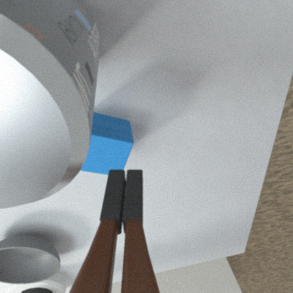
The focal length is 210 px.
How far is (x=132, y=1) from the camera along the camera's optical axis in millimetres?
143

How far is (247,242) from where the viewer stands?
7.514ft

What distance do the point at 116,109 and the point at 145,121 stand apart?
0.031 metres

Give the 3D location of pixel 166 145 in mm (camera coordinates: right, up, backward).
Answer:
(21, 2, -221)

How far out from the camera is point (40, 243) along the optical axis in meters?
0.252

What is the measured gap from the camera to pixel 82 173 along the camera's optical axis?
0.739ft

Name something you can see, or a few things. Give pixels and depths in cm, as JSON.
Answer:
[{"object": "can", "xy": [17, 99], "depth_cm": 3.9}, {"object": "cube", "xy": [108, 145], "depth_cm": 16.3}, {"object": "bowl", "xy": [19, 261], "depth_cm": 29.2}]

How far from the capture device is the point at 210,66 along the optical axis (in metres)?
0.179

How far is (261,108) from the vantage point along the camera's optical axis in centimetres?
21.3

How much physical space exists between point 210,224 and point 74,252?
8.52 inches

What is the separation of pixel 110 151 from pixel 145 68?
0.074 meters

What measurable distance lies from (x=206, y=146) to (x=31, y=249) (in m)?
0.277

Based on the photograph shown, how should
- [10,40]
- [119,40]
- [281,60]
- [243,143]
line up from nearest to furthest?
1. [10,40]
2. [119,40]
3. [281,60]
4. [243,143]

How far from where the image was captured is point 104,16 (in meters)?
0.146

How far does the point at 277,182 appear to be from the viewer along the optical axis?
174.8 cm

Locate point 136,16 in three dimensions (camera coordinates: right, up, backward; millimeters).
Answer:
(-7, 94, -149)

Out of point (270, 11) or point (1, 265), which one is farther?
point (1, 265)
